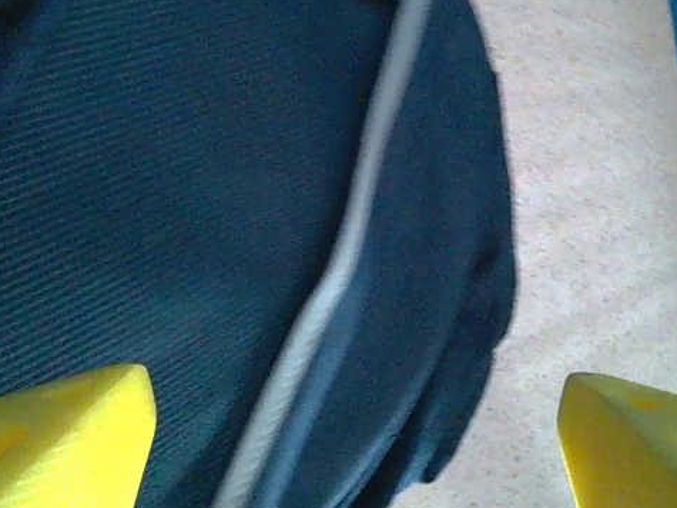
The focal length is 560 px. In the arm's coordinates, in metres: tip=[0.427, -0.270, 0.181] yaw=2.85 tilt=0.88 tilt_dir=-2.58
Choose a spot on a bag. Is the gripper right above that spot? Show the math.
Bag: at (203, 157)
Spot straight below the gripper: (179, 349)
Offset right in the image ≈ 0.004 m
Offset up in the image ≈ 0.054 m
Image right, in the arm's axes = (cos(yaw), sin(yaw)) = (cos(2.85), sin(2.85)) = (-0.958, 0.287)
Image up, in the arm's axes = (-sin(yaw), cos(yaw)) = (-0.287, -0.958)
Move = offset right × image right + offset up × image up = 0.004 × (-0.958, 0.287) + 0.054 × (-0.287, -0.958) = (-0.019, -0.051) m
Goal = tip + move = (0.427, -0.270) + (-0.019, -0.051) = (0.408, -0.321) m
Length of the move = √((-0.019)² + (-0.051)²) = 0.054 m
Lined up (within 0.02 m)? 0.054 ≥ 0.02, so no
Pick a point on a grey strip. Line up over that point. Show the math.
Grey strip: at (231, 500)
Spot straight below the gripper: (179, 349)
Offset right in the image ≈ 0.019 m
Offset up in the image ≈ -0.045 m
Image right, in the arm's axes = (cos(yaw), sin(yaw)) = (cos(2.85), sin(2.85)) = (-0.958, 0.287)
Image up, in the arm's axes = (-sin(yaw), cos(yaw)) = (-0.287, -0.958)
Move = offset right × image right + offset up × image up = 0.019 × (-0.958, 0.287) + (-0.045) × (-0.287, -0.958) = (-0.005, 0.049) m
Goal = tip + move = (0.427, -0.270) + (-0.005, 0.049) = (0.422, -0.221) m
Length of the move = √((-0.005)² + 0.049²) = 0.049 m
Lined up to begin with (within 0.02 m)? 0.049 ≥ 0.02, so no
